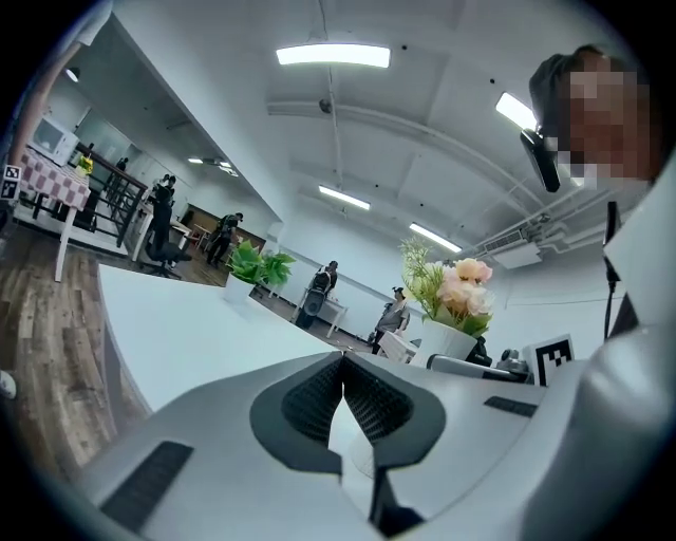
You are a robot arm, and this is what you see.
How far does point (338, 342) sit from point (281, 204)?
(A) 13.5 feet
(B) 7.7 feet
A
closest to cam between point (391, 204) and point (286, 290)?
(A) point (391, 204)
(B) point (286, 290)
A
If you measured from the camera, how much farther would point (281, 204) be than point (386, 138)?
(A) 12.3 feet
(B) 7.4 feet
B
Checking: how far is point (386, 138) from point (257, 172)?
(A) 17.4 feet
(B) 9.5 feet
B
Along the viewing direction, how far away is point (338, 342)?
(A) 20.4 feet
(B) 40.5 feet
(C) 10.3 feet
C
